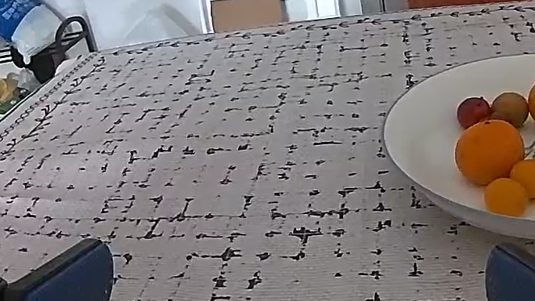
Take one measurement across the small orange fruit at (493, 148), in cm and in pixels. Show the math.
Real span ≈ 4.3 cm
Endpoints: (456, 165), (521, 136)
Span in the image = sqrt((521 - 456)^2 + (165 - 136)^2) = 71 px
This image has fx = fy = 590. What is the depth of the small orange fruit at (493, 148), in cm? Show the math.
Distance from the camera = focal length * real span / span in the image = 590 * 4.3 / 71 = 35.7 cm
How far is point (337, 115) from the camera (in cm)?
46.6
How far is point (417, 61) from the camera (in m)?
0.534
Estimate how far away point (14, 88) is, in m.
2.008
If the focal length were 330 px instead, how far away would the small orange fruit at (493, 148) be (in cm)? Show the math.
Distance from the camera = focal length * real span / span in the image = 330 * 4.3 / 71 = 20.0 cm
